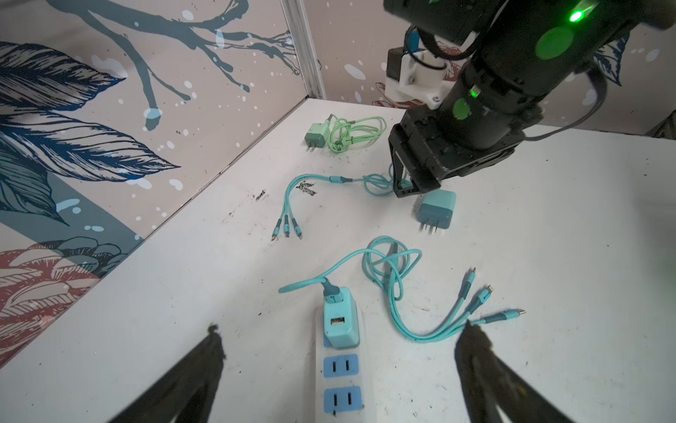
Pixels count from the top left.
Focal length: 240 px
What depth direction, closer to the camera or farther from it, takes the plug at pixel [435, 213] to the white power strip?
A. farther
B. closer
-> B. closer
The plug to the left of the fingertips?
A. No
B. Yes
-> A. No
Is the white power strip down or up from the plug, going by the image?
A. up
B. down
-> B. down
